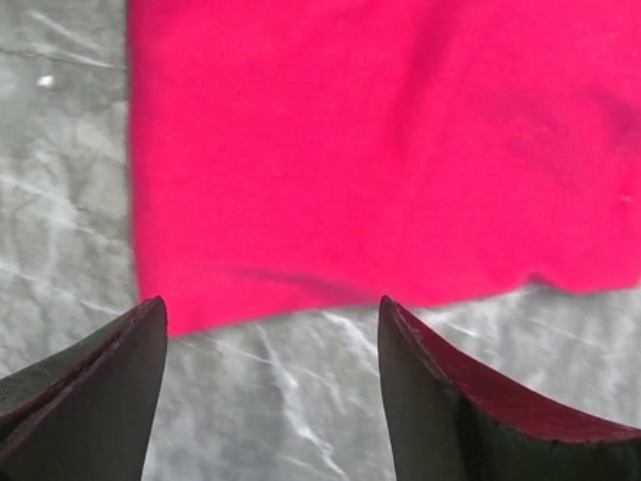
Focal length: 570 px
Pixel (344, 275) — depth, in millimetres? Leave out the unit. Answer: 222
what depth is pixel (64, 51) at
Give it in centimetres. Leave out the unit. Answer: 18.9
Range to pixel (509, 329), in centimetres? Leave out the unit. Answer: 25.9
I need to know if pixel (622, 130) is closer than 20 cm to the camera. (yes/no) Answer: No.
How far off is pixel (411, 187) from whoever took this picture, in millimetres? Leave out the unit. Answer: 223
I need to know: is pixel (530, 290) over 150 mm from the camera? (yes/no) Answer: Yes.
